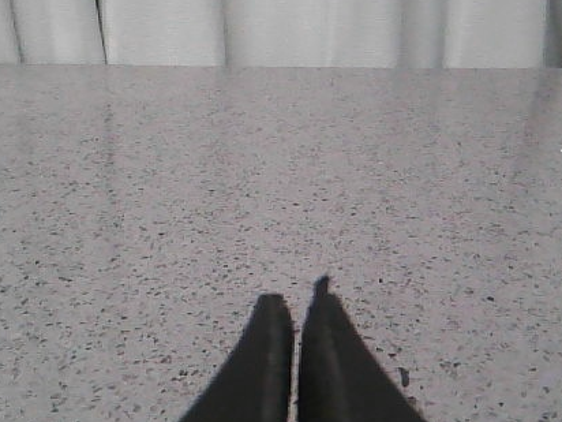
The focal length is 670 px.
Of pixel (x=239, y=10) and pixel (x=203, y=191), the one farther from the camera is pixel (x=239, y=10).
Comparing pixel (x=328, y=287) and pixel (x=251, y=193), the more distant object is pixel (x=251, y=193).
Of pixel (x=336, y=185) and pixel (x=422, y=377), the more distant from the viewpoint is pixel (x=336, y=185).
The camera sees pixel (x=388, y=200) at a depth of 36.2 cm.
